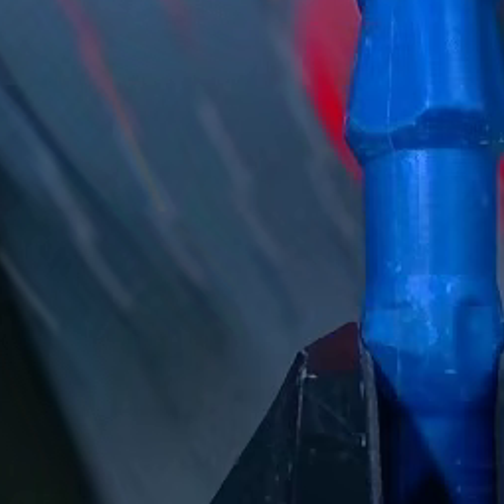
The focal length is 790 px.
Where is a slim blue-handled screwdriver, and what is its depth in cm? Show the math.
Position in the image: (429, 208)
Opposite edges: (363, 328), (503, 333)
Size in pixels = √((503 - 363)² + (333 - 328)²) = 140 px
Physical size ≈ 1.7 cm
Distance = focal length × physical size / size in pixels = 790 × 1.7 / 140 = 9.6 cm
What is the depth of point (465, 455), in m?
0.09
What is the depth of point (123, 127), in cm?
21.5
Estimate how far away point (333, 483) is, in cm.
6.9
